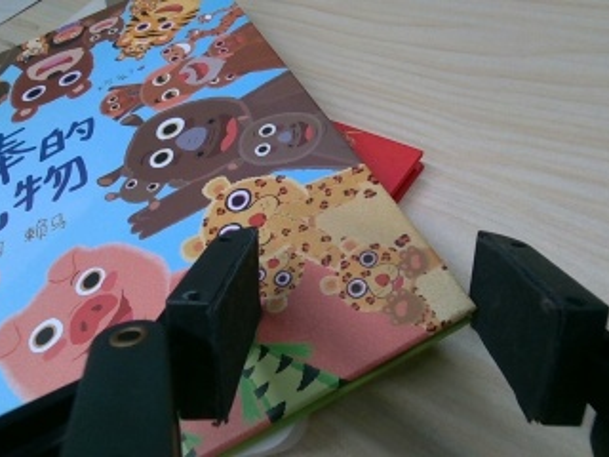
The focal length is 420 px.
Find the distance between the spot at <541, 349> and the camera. Approximately 2.6 inches
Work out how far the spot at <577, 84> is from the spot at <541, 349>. Approximately 5.7 inches
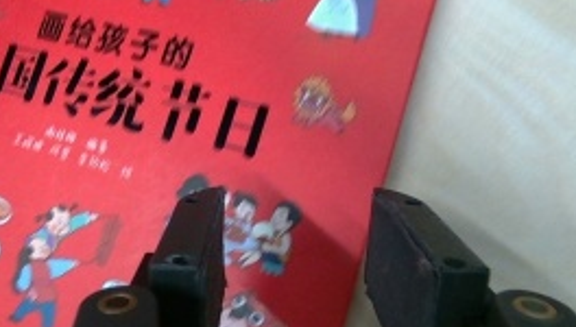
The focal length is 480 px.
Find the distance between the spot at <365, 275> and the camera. Approximately 4.8 inches
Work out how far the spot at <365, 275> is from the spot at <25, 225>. Approximately 4.1 inches
